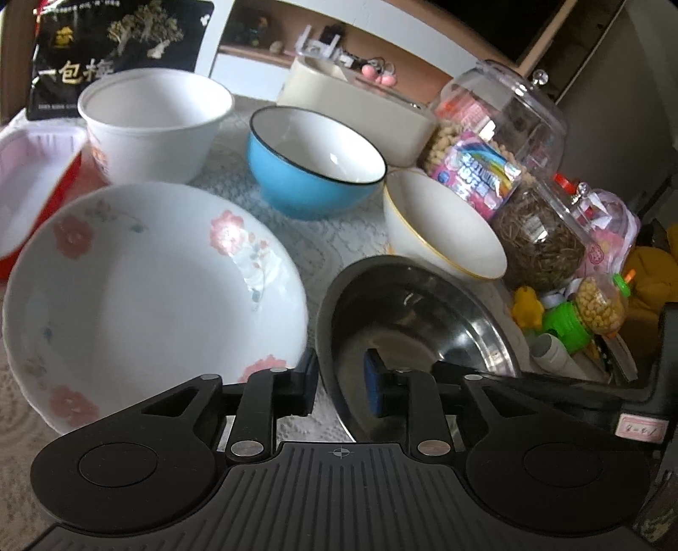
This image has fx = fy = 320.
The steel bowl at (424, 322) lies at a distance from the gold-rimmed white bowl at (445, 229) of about 6 inches.
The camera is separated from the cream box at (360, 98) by 15 inches.
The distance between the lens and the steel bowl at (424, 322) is 10 inches.
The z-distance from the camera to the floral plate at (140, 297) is 7 inches.
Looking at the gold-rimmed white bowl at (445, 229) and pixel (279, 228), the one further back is the gold-rimmed white bowl at (445, 229).
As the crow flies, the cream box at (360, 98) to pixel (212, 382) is 16 inches.
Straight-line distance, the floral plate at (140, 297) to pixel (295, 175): 6 inches.
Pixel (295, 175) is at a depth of 9 inches.
